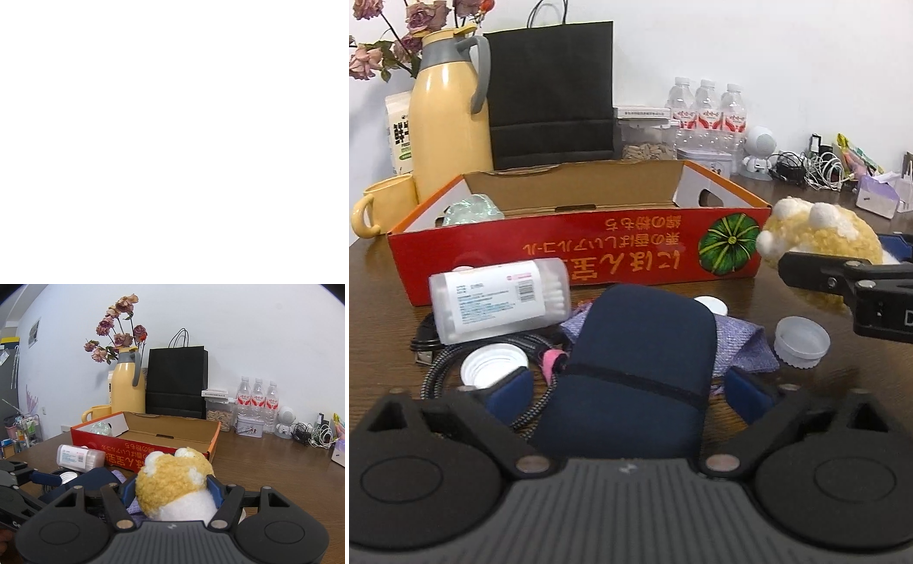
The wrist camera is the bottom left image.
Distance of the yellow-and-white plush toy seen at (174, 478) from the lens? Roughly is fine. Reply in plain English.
It's about 110 mm away.
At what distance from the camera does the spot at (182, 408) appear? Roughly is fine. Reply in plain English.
Looks like 636 mm.
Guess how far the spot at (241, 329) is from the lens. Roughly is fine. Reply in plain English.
Roughly 538 mm.
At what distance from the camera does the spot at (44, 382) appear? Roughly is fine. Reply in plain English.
Depth: 1135 mm.
